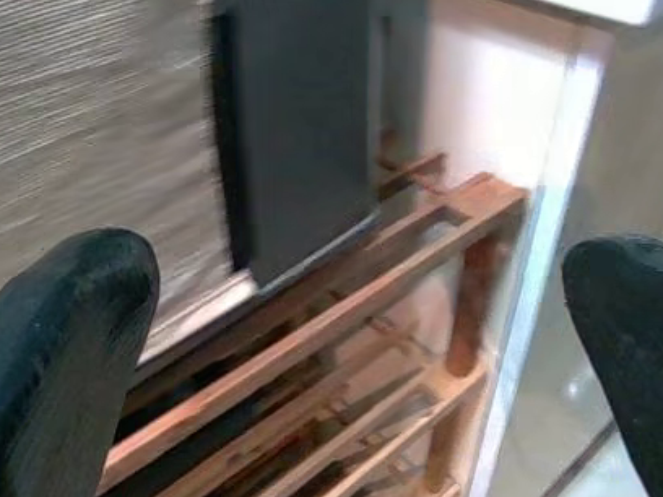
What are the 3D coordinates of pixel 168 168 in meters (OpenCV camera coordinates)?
(-0.066, -0.033, 0.266)

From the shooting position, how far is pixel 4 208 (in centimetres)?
21.7

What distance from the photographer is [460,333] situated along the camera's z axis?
0.570 meters

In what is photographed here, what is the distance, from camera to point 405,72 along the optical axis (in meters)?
0.487

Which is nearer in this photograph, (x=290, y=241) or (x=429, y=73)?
(x=290, y=241)

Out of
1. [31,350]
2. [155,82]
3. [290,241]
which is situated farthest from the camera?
[290,241]

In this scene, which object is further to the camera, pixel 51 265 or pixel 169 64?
pixel 169 64

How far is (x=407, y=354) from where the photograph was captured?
1.968 feet

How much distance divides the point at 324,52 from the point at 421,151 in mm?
228

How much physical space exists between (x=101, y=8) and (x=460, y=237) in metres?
0.278

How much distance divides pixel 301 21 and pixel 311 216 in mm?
109

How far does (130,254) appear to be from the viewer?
0.091 m

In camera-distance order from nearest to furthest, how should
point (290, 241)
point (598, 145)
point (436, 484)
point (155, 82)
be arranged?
point (155, 82) < point (290, 241) < point (598, 145) < point (436, 484)

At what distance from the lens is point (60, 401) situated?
0.070m

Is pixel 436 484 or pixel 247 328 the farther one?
pixel 436 484

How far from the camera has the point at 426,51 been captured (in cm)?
45.9

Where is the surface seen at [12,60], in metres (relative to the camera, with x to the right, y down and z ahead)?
(-0.098, -0.058, 0.197)

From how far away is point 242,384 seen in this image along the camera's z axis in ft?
1.076

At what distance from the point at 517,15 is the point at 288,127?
0.583ft

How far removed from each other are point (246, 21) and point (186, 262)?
0.362 feet

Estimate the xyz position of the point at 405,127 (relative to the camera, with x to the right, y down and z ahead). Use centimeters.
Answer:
(5.8, -9.5, 51.4)

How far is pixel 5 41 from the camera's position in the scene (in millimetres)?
192
